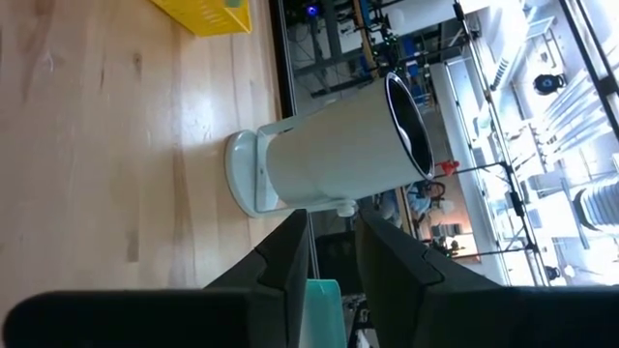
I'd like to know the distance between pixel (137, 188) and pixel (295, 112). [centimetres] Return JSON. Answer: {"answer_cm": 33.3}
I'd like to know the distance between pixel (334, 48) and pixel (297, 191). [centimetres] Return JSON. Answer: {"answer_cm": 317.5}
I'd like to know the distance between pixel (336, 221) and pixel (491, 101). [centimetres] Return JSON. Answer: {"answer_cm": 296.6}
More than 40 cm between the camera and pixel (295, 112)? Return JSON. Answer: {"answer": true}
what is distance of pixel (137, 188) to the camera
[centimetres] Return JSON. Answer: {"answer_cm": 22.3}
Estimate the camera's range to pixel (334, 48). [centimetres] Return JSON. Answer: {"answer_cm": 321.6}
What depth would a depth sensor at the camera report for pixel (336, 221), in centimetres? Return JSON. Answer: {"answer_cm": 317.0}
distance camera pixel (297, 191)
[centimetres] Return JSON. Answer: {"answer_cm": 32.4}
